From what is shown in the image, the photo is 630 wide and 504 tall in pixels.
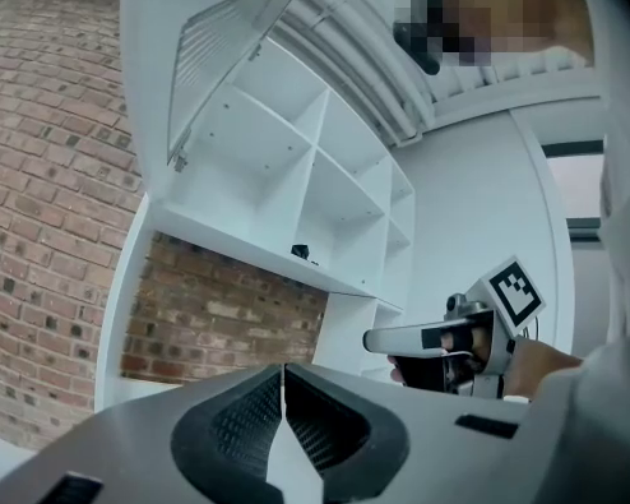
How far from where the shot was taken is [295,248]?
643mm

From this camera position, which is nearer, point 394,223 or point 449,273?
point 394,223

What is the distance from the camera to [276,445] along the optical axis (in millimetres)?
377

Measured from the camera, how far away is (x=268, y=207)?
0.558 meters

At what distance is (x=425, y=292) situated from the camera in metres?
1.127

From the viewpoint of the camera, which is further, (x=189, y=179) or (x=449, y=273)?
(x=449, y=273)

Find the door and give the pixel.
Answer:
(218, 40)

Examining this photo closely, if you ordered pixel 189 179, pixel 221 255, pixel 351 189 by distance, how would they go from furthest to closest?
pixel 351 189
pixel 221 255
pixel 189 179

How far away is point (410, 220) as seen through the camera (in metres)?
0.985

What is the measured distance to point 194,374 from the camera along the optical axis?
0.488 m

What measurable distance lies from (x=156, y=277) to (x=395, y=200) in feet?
3.845

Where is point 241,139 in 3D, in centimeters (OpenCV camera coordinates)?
(-20.0, -33.1, 49.6)

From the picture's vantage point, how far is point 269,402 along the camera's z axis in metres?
0.081

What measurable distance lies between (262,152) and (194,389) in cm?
61.3

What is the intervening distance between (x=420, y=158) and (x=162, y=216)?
1.775m

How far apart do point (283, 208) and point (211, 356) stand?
0.545 metres

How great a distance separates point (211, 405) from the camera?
0.052 m

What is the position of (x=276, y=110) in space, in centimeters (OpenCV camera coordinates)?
(-13.4, -56.8, 67.6)
